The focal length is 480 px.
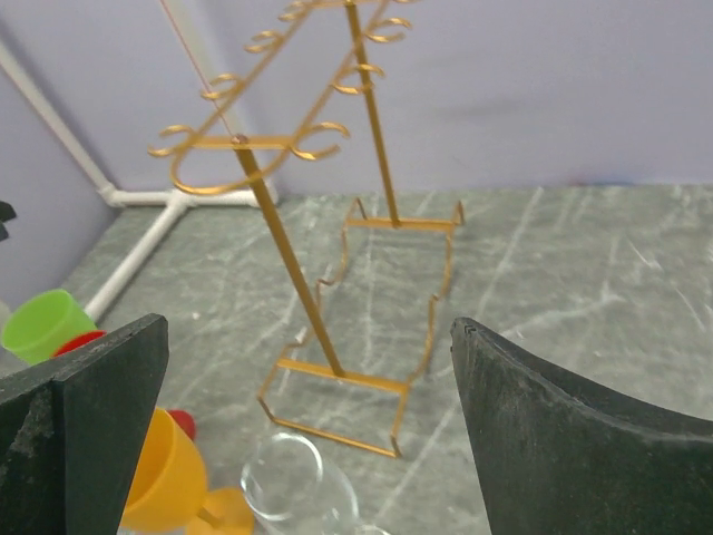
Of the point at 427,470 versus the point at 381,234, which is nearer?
the point at 427,470

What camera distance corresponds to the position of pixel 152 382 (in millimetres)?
133

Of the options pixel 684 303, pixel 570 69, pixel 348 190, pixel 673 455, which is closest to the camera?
pixel 673 455

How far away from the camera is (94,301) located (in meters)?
0.731

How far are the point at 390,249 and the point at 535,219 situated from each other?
0.197 meters

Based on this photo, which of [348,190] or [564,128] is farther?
[348,190]

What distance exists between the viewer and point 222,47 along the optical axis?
67.7cm

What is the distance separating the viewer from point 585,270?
0.587 meters

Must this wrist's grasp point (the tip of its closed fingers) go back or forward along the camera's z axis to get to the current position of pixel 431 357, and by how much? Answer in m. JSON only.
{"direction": "forward", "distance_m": 0.406}

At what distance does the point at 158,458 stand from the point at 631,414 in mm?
409

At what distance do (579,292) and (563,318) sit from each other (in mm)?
42

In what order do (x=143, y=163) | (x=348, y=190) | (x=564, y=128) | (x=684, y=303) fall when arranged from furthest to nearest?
(x=143, y=163), (x=348, y=190), (x=564, y=128), (x=684, y=303)

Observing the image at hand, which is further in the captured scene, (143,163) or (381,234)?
(143,163)

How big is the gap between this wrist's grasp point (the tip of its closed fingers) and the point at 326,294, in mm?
511

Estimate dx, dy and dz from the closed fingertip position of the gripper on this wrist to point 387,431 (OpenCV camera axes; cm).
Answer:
(4.6, 15.2, 35.6)

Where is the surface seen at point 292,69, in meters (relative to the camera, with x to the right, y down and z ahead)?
(-0.092, -0.280, 0.677)

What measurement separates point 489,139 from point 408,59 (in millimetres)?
158

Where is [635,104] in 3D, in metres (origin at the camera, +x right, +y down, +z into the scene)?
(0.335, -0.197, 0.599)

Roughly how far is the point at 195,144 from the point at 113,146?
694 mm

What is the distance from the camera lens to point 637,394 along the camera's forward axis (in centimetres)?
47.4

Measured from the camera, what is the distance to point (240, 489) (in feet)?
1.628

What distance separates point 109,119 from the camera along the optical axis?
83.6cm

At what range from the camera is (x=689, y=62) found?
548mm

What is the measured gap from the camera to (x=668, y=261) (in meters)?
0.568

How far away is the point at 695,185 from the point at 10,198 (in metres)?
1.029

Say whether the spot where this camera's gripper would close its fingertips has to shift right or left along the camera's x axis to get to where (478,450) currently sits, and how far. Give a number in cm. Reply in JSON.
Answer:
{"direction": "right", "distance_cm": 4.7}

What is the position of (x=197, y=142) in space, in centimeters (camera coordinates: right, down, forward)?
(-10.8, -8.5, 32.1)
